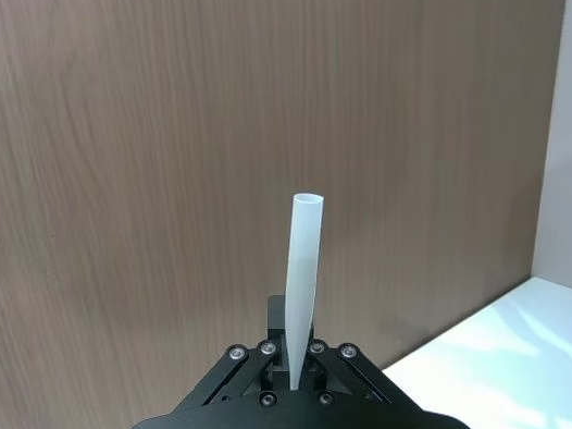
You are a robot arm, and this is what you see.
**Question:** Check if the point at (x=349, y=106) is closer to camera than the point at (x=134, y=147). (yes/no)
**Answer:** No

**Question:** Let me know the depth of the point at (x=48, y=200). Report lengths in mm.
**Answer:** 274

**Question:** Camera distance of the point at (x=44, y=248)? Report lengths in mm.
**Answer:** 279

**Question:** Is the camera more than 420mm away from the point at (x=224, y=53)? (yes/no)
**Answer:** No

**Question:** I'd like the distance from the camera to the point at (x=84, y=306). Report lengths in mm.
**Answer:** 305

